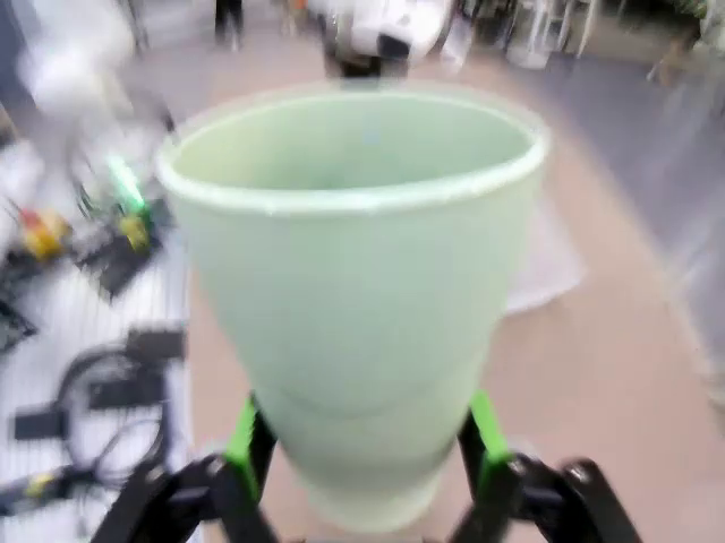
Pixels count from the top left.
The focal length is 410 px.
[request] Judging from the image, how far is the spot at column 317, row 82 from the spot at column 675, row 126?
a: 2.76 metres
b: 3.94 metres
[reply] a: 2.76 metres
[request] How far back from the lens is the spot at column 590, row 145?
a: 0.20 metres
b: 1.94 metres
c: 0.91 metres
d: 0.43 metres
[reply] b: 1.94 metres
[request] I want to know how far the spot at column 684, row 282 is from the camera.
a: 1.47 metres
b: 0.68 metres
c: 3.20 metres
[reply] a: 1.47 metres
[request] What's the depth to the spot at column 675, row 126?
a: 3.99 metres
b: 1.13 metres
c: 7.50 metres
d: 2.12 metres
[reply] d: 2.12 metres
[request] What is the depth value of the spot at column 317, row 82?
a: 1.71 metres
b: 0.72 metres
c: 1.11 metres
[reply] b: 0.72 metres
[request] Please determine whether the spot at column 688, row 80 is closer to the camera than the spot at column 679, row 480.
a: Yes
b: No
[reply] b: No
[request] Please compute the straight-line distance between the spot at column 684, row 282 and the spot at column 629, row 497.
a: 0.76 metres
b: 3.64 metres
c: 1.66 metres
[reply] c: 1.66 metres
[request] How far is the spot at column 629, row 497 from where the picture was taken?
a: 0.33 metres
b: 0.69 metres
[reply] a: 0.33 metres
